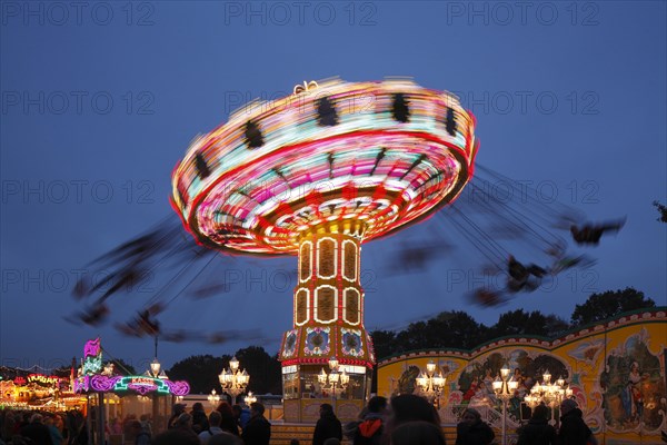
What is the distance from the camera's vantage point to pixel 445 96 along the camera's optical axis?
93.5ft

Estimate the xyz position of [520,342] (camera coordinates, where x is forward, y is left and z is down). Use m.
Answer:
(36.84, -7.57, 4.83)

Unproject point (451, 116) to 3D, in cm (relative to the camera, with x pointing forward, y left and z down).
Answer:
(2878, -374, -335)

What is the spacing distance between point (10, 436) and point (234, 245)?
73.8 feet

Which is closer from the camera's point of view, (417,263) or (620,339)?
(620,339)

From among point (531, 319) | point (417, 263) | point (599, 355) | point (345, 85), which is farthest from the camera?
point (531, 319)

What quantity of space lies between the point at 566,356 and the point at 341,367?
8623mm

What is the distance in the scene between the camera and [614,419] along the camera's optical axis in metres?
32.2

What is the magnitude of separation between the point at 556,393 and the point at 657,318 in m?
4.33

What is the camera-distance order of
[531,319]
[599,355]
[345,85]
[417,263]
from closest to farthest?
[345,85] < [599,355] < [417,263] < [531,319]

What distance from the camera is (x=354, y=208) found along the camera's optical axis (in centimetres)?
3438

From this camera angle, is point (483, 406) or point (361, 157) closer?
point (361, 157)

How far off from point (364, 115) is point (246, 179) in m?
4.77

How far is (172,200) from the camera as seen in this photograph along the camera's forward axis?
107ft

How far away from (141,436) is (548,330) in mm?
70137

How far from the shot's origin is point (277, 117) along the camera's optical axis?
92.4ft

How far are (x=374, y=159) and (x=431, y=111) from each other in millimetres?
2998

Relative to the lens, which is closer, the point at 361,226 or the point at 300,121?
the point at 300,121

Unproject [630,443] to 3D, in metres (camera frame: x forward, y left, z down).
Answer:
(31.00, -10.11, 7.50)

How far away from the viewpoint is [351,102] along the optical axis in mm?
27812

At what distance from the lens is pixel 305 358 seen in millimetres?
34781

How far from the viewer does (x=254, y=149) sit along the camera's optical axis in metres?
28.7

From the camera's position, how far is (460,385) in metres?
39.0
